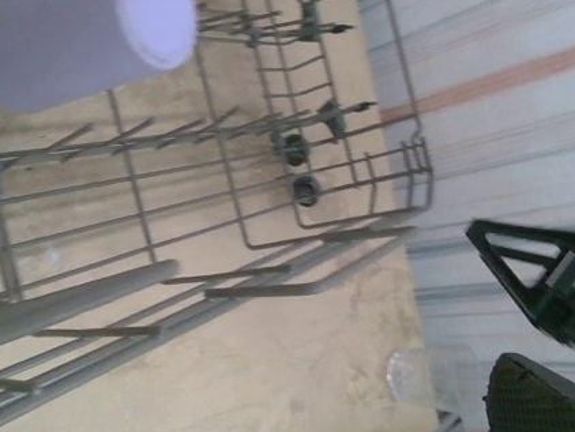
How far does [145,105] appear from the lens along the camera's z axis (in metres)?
0.46

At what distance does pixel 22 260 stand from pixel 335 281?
217 mm

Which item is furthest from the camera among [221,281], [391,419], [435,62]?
[435,62]

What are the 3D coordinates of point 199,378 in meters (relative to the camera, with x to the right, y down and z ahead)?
(-0.076, 0.139, 0.454)

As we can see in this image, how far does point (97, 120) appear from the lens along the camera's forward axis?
16.18 inches

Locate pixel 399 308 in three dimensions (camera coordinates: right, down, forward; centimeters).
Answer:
(15.4, 12.9, 76.8)

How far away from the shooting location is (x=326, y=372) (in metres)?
0.60

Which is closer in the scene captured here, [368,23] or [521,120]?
[521,120]

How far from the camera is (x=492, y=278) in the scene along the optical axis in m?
0.83

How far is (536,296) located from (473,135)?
0.49 meters

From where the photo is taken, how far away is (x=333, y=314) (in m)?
0.63

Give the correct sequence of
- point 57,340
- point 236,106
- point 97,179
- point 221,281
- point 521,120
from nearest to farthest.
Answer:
point 57,340 < point 97,179 < point 221,281 < point 236,106 < point 521,120

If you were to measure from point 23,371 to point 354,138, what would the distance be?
54.2 cm

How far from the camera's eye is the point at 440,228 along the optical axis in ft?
2.84

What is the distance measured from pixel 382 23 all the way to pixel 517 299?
24.72 inches

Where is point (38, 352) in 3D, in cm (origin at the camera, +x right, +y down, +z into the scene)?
(-16.7, 9.2, 34.2)

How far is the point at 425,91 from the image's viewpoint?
2.845 ft

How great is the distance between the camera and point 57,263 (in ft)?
1.19

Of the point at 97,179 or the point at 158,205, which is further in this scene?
the point at 158,205

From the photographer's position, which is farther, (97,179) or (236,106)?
(236,106)

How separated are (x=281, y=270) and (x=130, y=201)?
0.16 meters

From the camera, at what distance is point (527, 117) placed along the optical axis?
2.584 ft

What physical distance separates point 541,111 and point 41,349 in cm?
71.5
